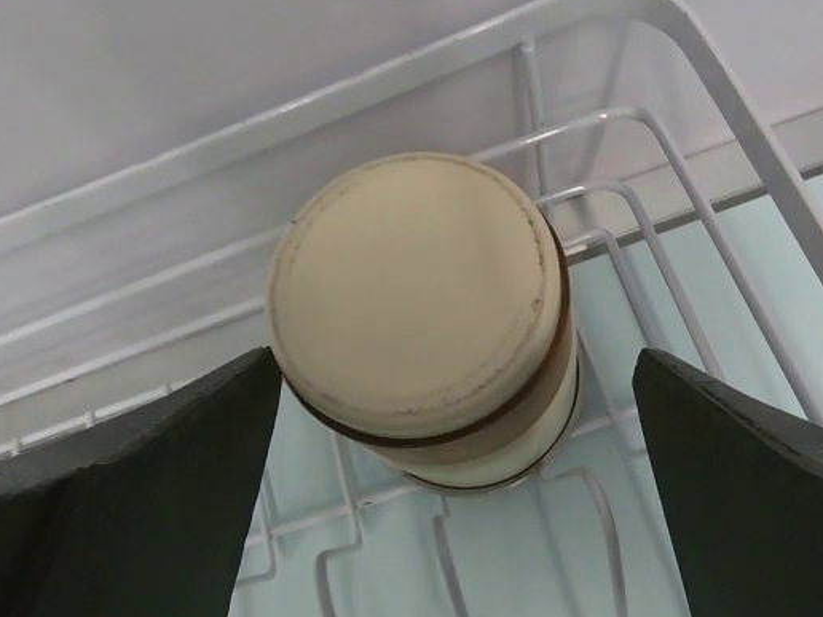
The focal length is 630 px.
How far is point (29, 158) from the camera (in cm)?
14.0
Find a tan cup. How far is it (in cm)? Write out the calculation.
Location: (421, 313)
Endpoints: (273, 342), (570, 306)
Size in the image = sqrt((570 - 273)^2 + (342 - 306)^2) = 299 px
Actual size: about 6.5 cm
Distance = focal length * actual size / size in the image = 630 * 6.5 / 299 = 13.7 cm
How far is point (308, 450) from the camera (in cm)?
20.9
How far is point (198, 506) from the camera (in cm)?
10.5
